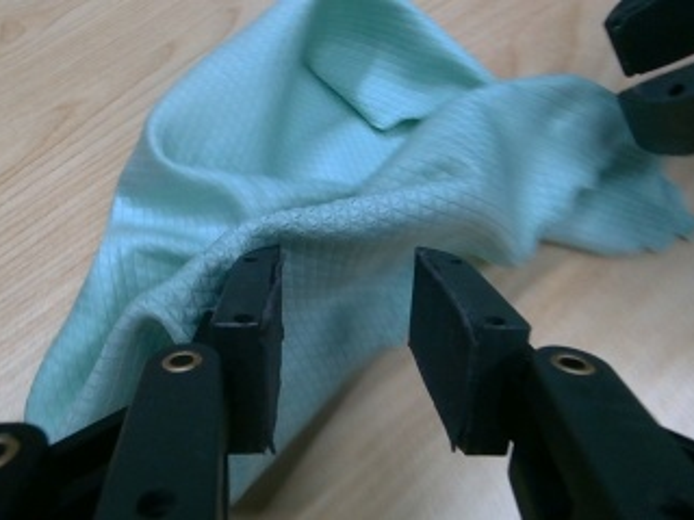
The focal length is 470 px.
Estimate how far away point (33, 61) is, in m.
0.196
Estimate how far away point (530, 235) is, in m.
0.136
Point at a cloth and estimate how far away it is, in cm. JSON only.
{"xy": [363, 139], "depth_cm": 16.9}
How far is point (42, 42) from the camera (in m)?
0.201
